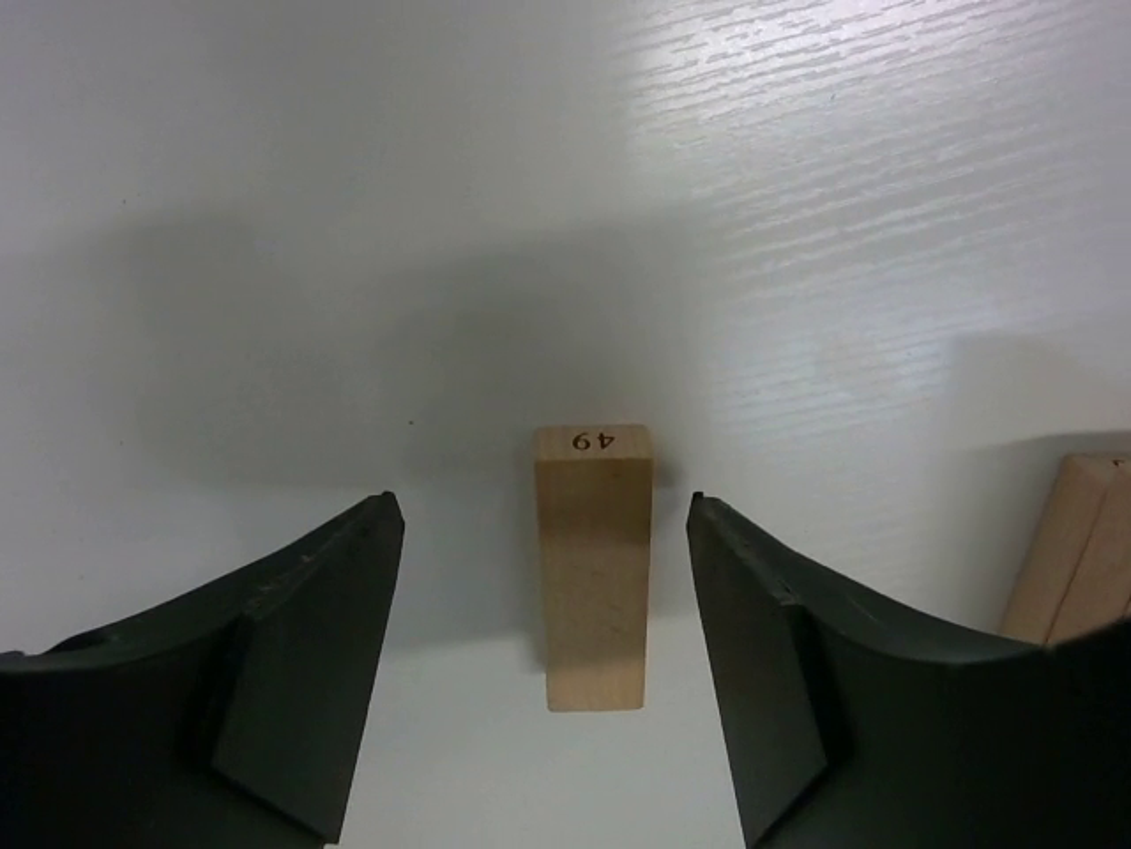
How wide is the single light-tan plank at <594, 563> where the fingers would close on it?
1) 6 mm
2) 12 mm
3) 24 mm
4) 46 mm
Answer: 3)
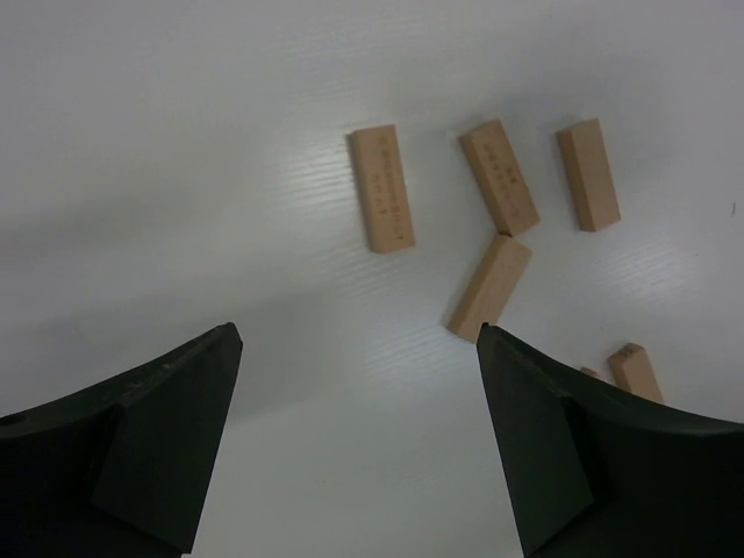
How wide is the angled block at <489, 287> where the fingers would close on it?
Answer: 28 mm
